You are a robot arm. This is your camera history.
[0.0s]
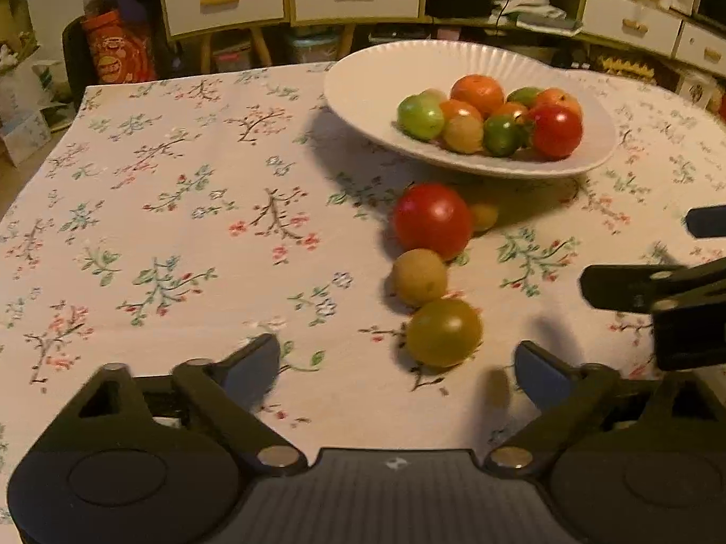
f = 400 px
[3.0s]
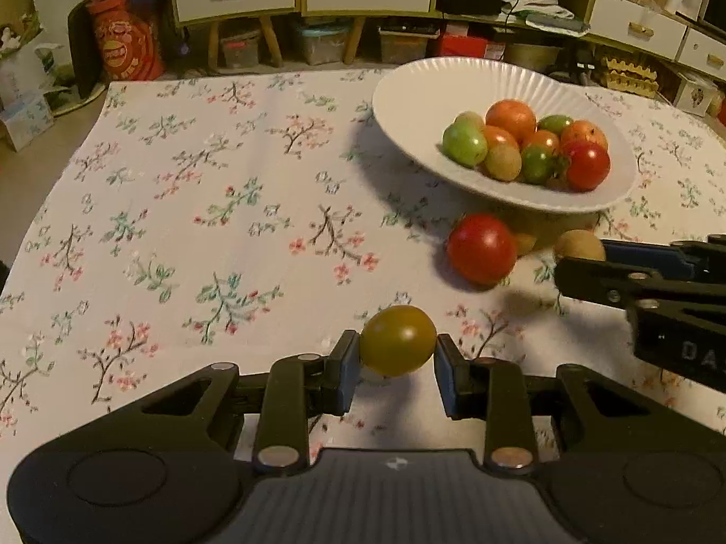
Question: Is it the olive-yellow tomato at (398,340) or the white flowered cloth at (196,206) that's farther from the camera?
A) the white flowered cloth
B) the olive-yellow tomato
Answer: A)

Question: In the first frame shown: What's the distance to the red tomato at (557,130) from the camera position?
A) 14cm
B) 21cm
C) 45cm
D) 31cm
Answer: B)

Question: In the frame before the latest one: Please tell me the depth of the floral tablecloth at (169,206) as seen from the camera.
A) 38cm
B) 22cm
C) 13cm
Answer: B)

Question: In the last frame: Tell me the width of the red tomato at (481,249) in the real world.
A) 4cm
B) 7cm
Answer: A)

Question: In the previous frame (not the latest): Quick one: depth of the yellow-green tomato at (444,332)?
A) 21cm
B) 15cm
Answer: B)

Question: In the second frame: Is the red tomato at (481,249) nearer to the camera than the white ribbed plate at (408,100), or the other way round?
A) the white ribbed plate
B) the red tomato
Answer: B)

